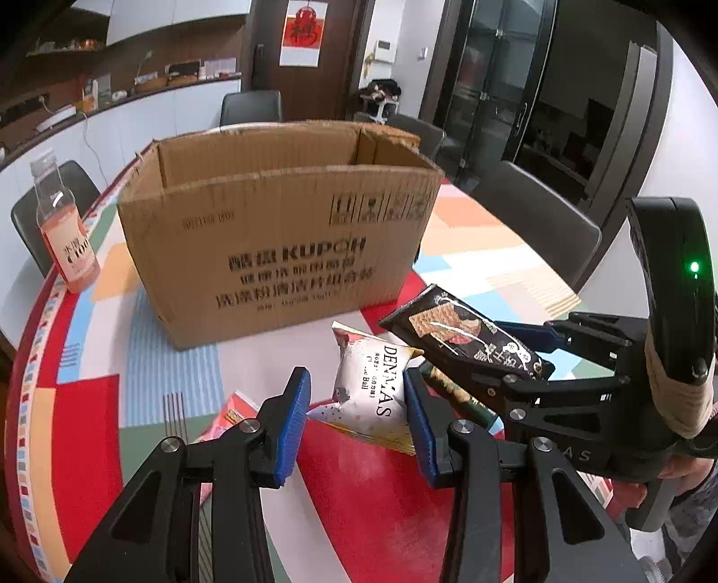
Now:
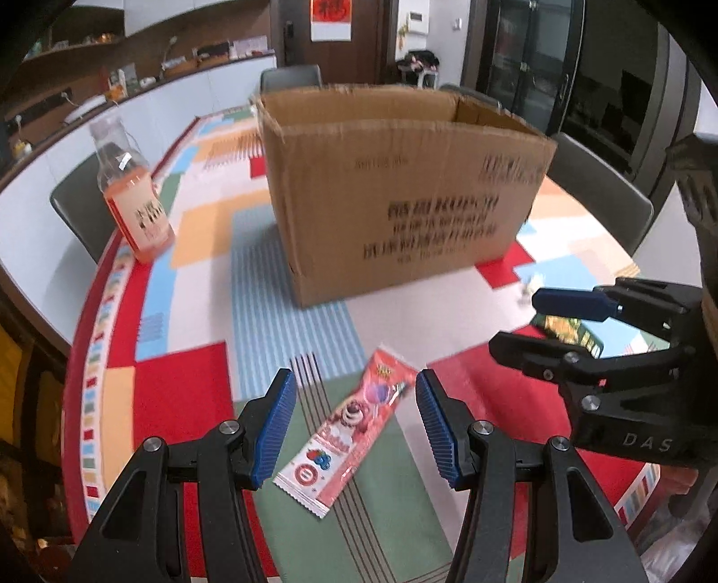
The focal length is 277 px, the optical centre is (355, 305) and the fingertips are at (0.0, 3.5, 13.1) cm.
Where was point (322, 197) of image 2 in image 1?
[162, 256]
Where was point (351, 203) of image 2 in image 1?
[190, 260]
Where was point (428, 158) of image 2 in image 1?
[258, 209]
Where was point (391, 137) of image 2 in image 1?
[212, 194]
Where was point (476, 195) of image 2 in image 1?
[333, 240]
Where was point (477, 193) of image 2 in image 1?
[333, 237]
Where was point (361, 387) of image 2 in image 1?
[210, 429]
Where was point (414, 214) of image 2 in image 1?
[259, 264]
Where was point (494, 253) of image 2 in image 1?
[381, 295]
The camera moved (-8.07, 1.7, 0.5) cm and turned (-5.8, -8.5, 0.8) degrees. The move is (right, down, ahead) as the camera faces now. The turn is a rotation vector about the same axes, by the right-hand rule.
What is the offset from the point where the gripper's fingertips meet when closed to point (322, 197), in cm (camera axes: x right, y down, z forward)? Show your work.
Same point in image 1: (162, 256)
Lens distortion: too large to triangulate
Depth by eye ≈ 14.8 cm
Right of the camera ≈ -1.9 cm
Down from the camera ≈ -6.1 cm
Offset = (right, down, depth) − fingertips = (-1.9, -6.1, 14.8) − (0.0, 3.5, 13.1) = (-1.9, -9.6, 1.7) cm
Would the fingertips close on that exact spot? no
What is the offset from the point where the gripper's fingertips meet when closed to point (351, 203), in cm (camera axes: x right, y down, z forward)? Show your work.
Same point in image 1: (190, 260)
Lens distortion: too large to triangulate
Depth by eye ≈ 15.8 cm
Right of the camera ≈ -0.2 cm
Down from the camera ≈ -6.1 cm
Offset = (right, down, depth) − fingertips = (-0.2, -6.1, 15.8) − (0.0, 3.5, 13.1) = (-0.2, -9.6, 2.7) cm
Would the fingertips close on that exact spot? no
